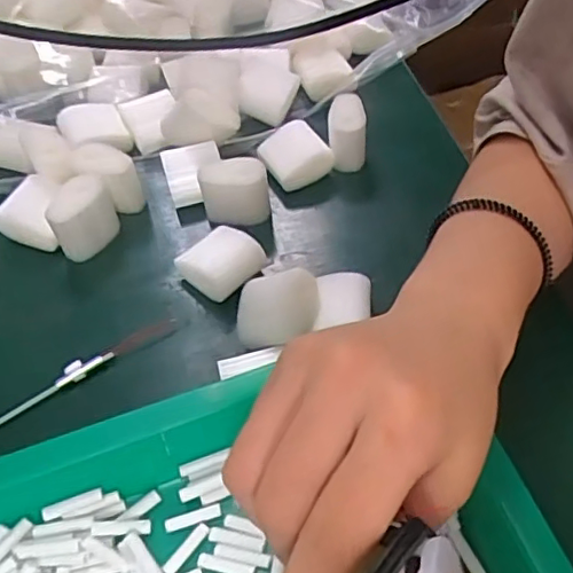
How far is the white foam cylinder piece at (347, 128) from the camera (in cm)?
40.1
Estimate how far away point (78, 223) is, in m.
0.339
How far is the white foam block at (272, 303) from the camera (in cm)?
31.9
